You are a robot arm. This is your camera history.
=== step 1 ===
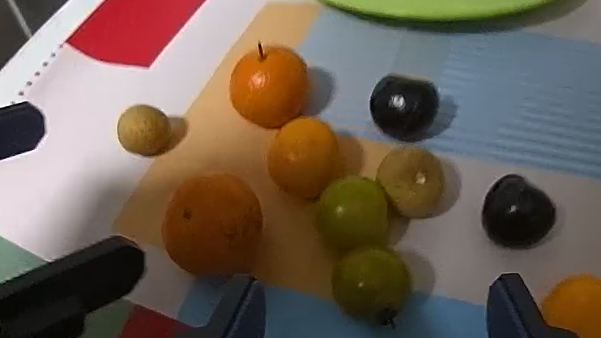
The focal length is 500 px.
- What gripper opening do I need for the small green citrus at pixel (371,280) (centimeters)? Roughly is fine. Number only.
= 3
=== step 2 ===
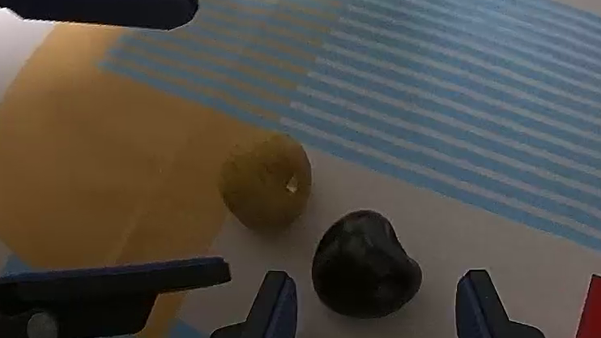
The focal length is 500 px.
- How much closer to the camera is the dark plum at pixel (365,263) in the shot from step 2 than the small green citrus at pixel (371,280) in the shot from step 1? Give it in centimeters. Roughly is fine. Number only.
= 4
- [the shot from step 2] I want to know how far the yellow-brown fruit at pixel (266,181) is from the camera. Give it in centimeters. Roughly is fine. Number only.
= 13
